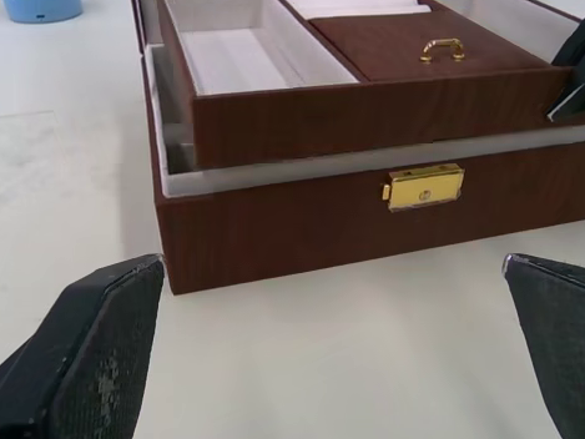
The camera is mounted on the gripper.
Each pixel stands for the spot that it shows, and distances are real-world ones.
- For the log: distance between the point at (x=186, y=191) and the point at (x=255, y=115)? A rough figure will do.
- approx. 4 cm
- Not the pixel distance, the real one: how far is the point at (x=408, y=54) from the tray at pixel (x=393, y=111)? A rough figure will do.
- approx. 6 cm
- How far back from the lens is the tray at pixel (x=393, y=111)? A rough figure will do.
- approx. 19 cm
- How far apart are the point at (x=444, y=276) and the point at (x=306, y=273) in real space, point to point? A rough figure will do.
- approx. 7 cm
